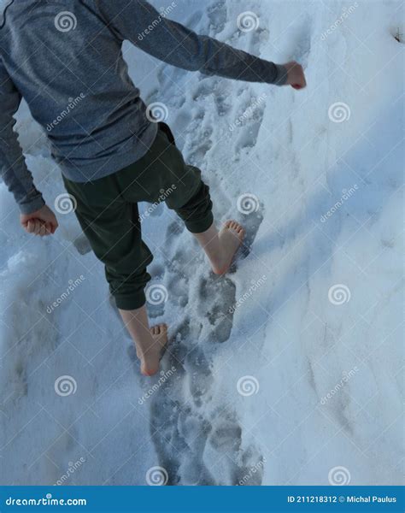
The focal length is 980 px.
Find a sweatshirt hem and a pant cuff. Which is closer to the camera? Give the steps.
Sweatshirt hem: at (111, 161), depth: about 294.3 cm
Pant cuff: at (131, 301), depth: about 330.6 cm
Depths: 294.3 < 330.6
Closer: sweatshirt hem
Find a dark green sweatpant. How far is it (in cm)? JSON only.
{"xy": [123, 214], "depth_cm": 310.1}
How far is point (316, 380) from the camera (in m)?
3.26
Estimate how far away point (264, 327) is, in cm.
350.9
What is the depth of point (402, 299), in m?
3.10
